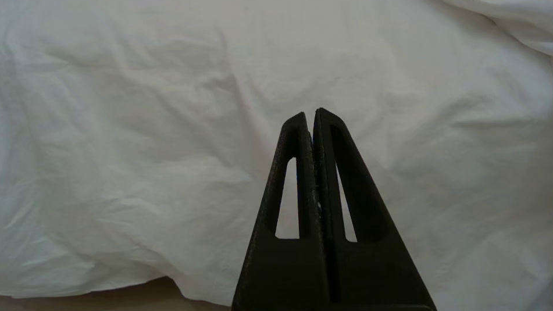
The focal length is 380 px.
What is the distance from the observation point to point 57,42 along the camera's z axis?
434 millimetres

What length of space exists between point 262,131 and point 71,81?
0.235m

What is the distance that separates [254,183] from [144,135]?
14.1 cm

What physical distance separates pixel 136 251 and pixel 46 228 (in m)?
0.135

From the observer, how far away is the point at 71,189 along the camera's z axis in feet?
1.524

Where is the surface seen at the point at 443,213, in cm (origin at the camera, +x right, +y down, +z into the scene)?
(19.3, 6.6, 43.9)

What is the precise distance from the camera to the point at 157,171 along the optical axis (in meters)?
0.451

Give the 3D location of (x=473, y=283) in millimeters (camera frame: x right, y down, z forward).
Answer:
(241, 157, 465)

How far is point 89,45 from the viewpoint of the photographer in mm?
430

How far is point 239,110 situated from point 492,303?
0.381 m

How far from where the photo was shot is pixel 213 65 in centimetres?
41.6

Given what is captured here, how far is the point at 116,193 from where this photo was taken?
455 millimetres

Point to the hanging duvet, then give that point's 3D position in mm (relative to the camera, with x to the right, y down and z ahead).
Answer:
(138, 101), at (-159, -63, 433)

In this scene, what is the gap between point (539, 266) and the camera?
1.428ft

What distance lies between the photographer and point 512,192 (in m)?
0.431
